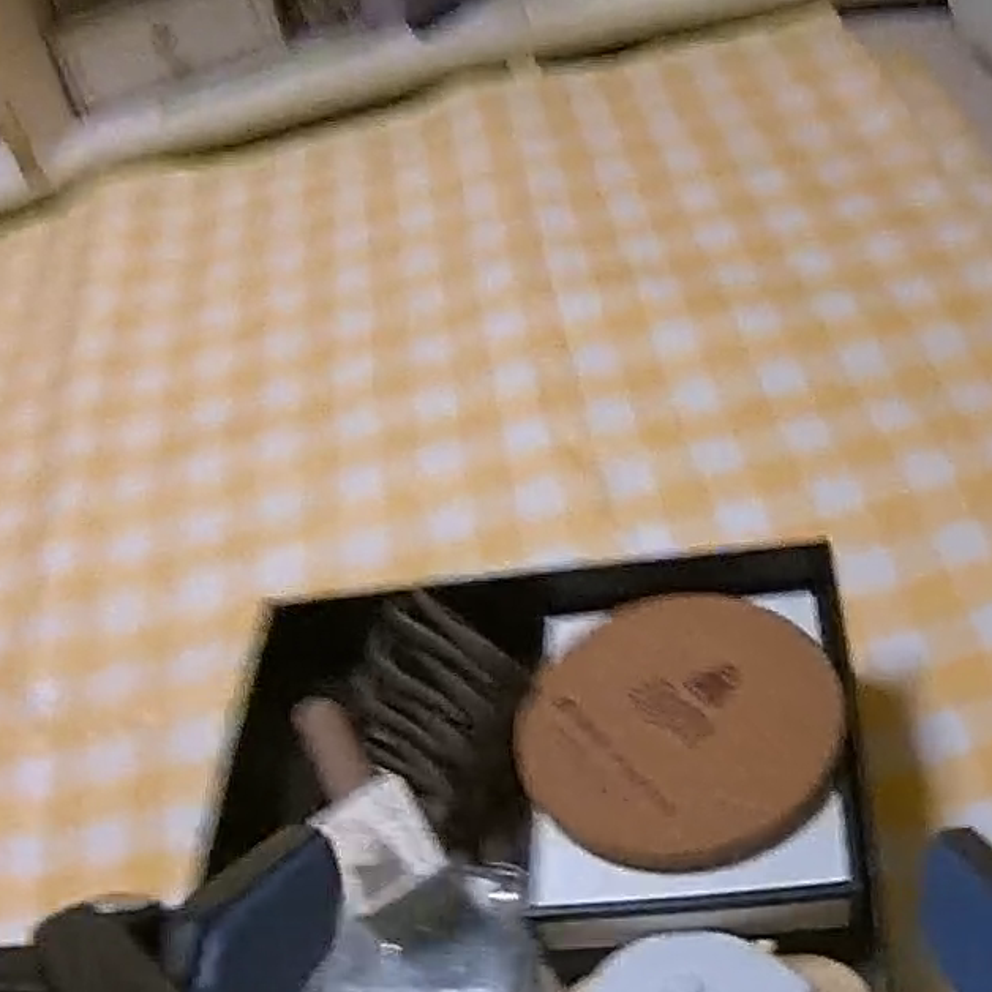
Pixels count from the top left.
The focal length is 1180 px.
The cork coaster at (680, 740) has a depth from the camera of 33.4 centimeters.
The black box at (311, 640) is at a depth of 40.2 centimeters.
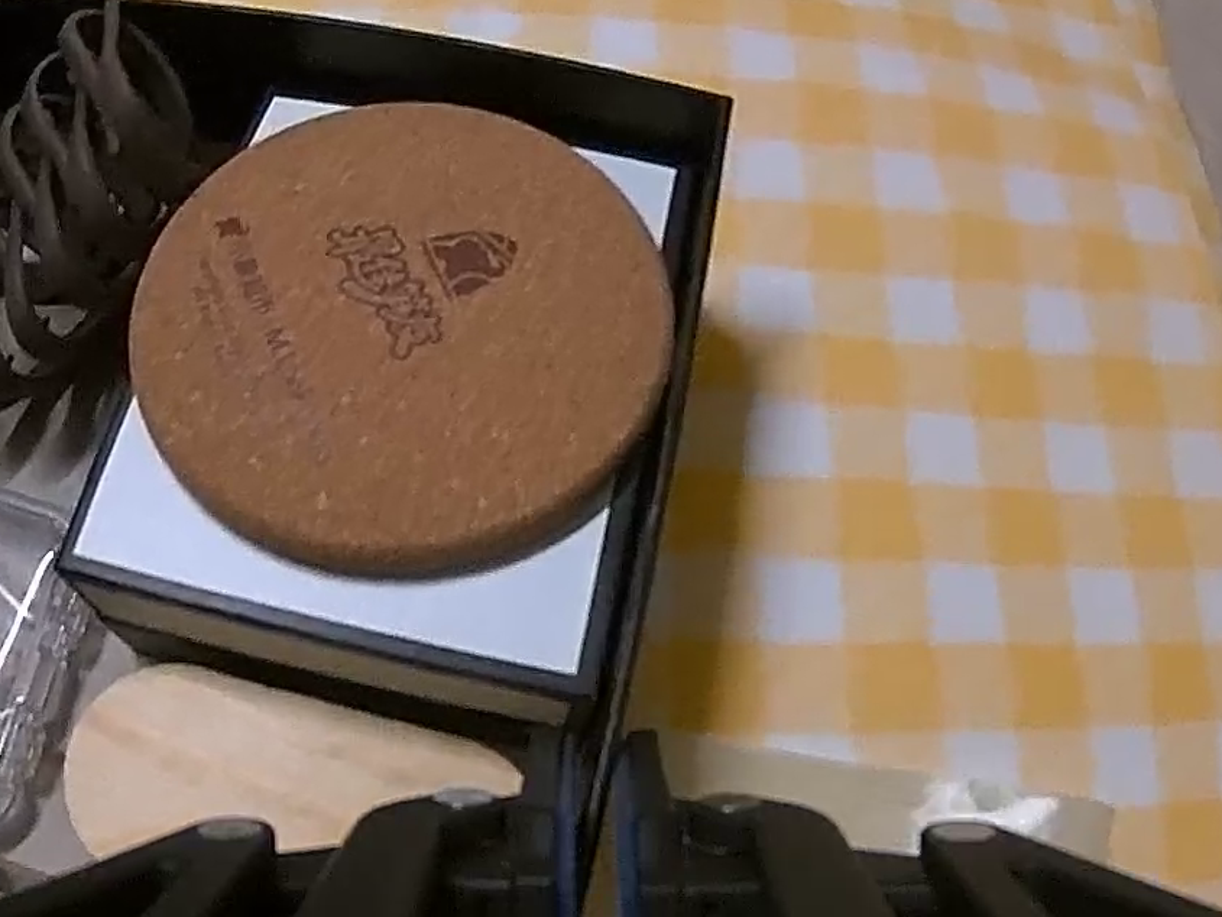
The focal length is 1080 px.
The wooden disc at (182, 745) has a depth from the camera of 17.7 centimeters.
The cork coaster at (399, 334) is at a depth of 17.8 centimeters.
